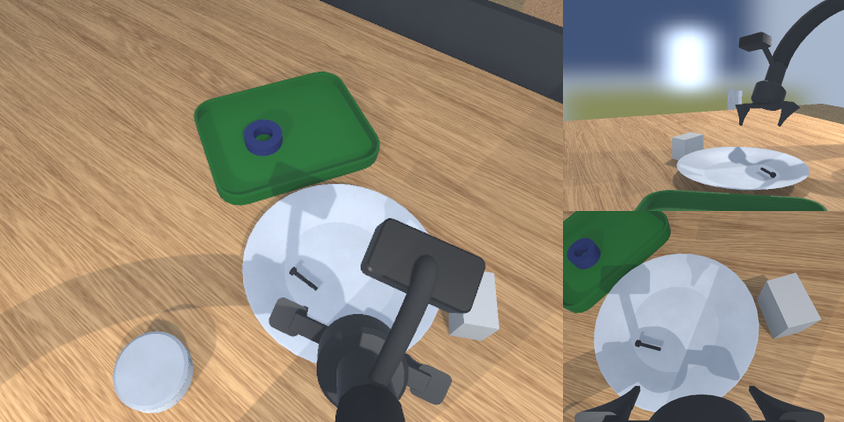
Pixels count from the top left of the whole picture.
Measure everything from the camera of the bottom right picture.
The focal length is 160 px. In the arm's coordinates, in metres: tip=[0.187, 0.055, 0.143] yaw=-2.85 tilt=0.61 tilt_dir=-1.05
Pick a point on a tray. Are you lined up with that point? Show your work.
Tray: pixel (613, 246)
Where the gripper would land if lowered straight down: (699, 387)
Gap right in the image ≈ -0.177 m
Gap up in the image ≈ 0.285 m
Image right, in the arm's axes = (cos(yaw), sin(yaw)) = (cos(-2.85), sin(-2.85)) = (-0.958, -0.287)
Image up, in the arm's axes = (-sin(yaw), cos(yaw)) = (0.287, -0.958)
Move = gap right * image right + gap up * image up = -0.177 * (-0.958, -0.287) + 0.285 * (0.287, -0.958) = (0.251, -0.222) m
Goal = tip + move = (0.187, 0.055) + (0.251, -0.222) = (0.438, -0.167) m
Distance to move = sqrt(0.251^2 + (-0.222)^2) = 0.335 m
Lined up (within 0.02 m)? 0.335 >= 0.02, so no
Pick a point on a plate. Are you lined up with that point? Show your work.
Plate: pixel (680, 323)
Where the gripper would land if lowered straight down: (699, 387)
Gap right in the image ≈ -0.029 m
Gap up in the image ≈ 0.101 m
Image right, in the arm's axes = (cos(yaw), sin(yaw)) = (cos(-2.85), sin(-2.85)) = (-0.958, -0.287)
Image up, in the arm's axes = (-sin(yaw), cos(yaw)) = (0.287, -0.958)
Move = gap right * image right + gap up * image up = -0.029 * (-0.958, -0.287) + 0.101 * (0.287, -0.958) = (0.057, -0.088) m
Goal = tip + move = (0.187, 0.055) + (0.057, -0.088) = (0.244, -0.033) m
Distance to move = sqrt(0.057^2 + (-0.088)^2) = 0.105 m
Lined up (within 0.02 m)? 0.105 >= 0.02, so no
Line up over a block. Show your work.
Block: pixel (787, 306)
Where the gripper would land if lowered straight down: (699, 387)
Gap right in the image ≈ 0.114 m
Gap up in the image ≈ 0.096 m
Image right, in the arm's axes = (cos(yaw), sin(yaw)) = (cos(-2.85), sin(-2.85)) = (-0.958, -0.287)
Image up, in the arm's axes = (-sin(yaw), cos(yaw)) = (0.287, -0.958)
Move = gap right * image right + gap up * image up = 0.114 * (-0.958, -0.287) + 0.096 * (0.287, -0.958) = (-0.082, -0.125) m
Goal = tip + move = (0.187, 0.055) + (-0.082, -0.125) = (0.105, -0.070) m
Distance to move = sqrt((-0.082)^2 + (-0.125)^2) = 0.149 m
Already lined up (within 0.02 m)? 0.149 >= 0.02, so no
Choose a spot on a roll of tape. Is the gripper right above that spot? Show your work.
Roll of tape: pixel (581, 249)
Where the gripper would land if lowered straight down: (699, 387)
Gap right in the image ≈ -0.243 m
Gap up in the image ≈ 0.279 m
Image right, in the arm's axes = (cos(yaw), sin(yaw)) = (cos(-2.85), sin(-2.85)) = (-0.958, -0.287)
Image up, in the arm's axes = (-sin(yaw), cos(yaw)) = (0.287, -0.958)
Move = gap right * image right + gap up * image up = -0.243 * (-0.958, -0.287) + 0.279 * (0.287, -0.958) = (0.313, -0.198) m
Goal = tip + move = (0.187, 0.055) + (0.313, -0.198) = (0.500, -0.143) m
Distance to move = sqrt(0.313^2 + (-0.198)^2) = 0.370 m
Lined up (within 0.02 m)? 0.370 >= 0.02, so no
